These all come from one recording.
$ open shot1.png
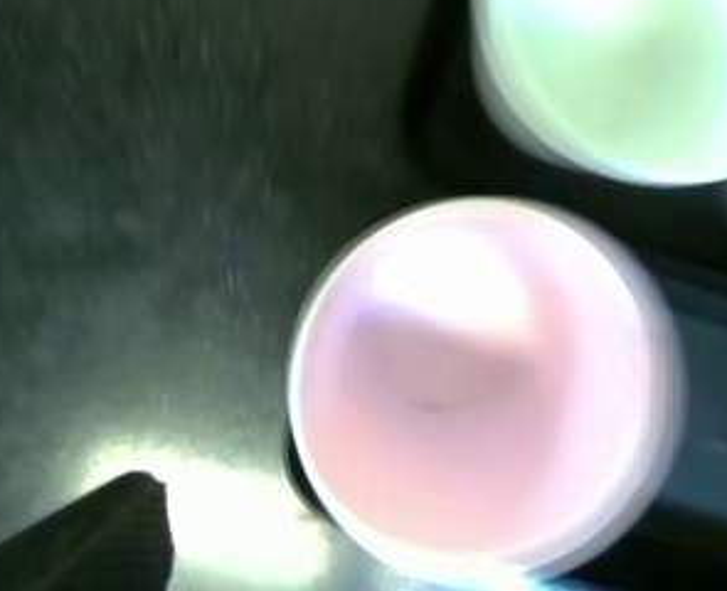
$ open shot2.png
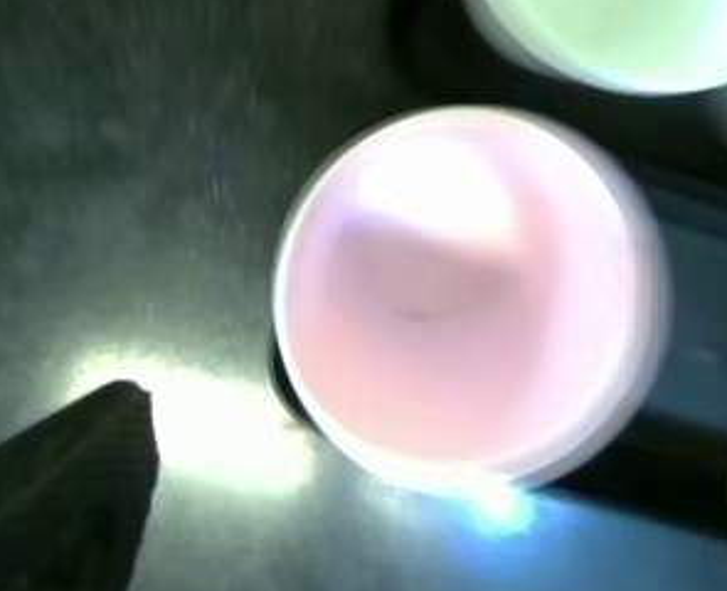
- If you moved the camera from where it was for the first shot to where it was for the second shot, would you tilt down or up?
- Down
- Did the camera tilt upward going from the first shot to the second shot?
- No
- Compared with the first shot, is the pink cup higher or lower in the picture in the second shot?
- Higher
